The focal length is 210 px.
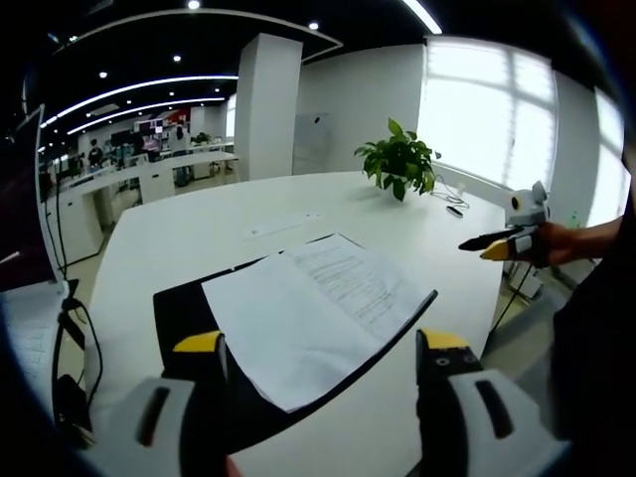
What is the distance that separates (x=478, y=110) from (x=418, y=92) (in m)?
0.779

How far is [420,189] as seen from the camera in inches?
37.40

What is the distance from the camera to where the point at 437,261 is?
0.499 m

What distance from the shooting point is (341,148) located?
300.5 cm

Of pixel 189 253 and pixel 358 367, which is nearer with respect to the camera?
pixel 358 367

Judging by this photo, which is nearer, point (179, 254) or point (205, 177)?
point (179, 254)

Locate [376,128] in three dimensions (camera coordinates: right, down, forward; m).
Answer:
(0.754, -1.497, 2.504)

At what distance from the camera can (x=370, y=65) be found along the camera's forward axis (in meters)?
2.203

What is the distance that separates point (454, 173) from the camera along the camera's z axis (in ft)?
6.427

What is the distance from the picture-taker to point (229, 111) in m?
5.927

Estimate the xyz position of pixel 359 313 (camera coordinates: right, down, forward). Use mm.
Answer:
(64, 123, 326)

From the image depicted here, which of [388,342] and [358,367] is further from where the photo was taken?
[388,342]

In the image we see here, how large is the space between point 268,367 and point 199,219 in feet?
1.836

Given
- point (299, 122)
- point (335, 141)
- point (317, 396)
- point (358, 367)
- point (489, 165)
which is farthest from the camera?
point (299, 122)

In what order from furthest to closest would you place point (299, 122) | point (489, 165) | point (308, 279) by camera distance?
point (299, 122)
point (489, 165)
point (308, 279)

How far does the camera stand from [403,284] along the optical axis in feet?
1.284

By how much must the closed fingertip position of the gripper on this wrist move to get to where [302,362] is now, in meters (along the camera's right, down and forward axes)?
(-0.028, 0.106, 0.129)

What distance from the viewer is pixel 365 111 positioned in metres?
2.526

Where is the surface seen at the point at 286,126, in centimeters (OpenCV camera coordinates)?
(-49.4, -162.7, 271.1)

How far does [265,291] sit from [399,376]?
0.264m

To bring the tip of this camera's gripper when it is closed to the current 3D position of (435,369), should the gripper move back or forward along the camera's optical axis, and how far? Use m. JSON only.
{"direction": "back", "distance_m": 0.049}

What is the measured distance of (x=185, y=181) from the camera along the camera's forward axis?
364.7cm

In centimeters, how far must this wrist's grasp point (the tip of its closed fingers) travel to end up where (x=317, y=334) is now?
19.1

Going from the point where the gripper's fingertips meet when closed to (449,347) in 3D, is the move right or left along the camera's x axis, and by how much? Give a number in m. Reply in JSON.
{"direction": "right", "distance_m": 0.061}

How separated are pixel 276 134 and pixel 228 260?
2.743 m

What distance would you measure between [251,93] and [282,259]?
2.711m

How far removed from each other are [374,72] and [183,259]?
319.5 cm
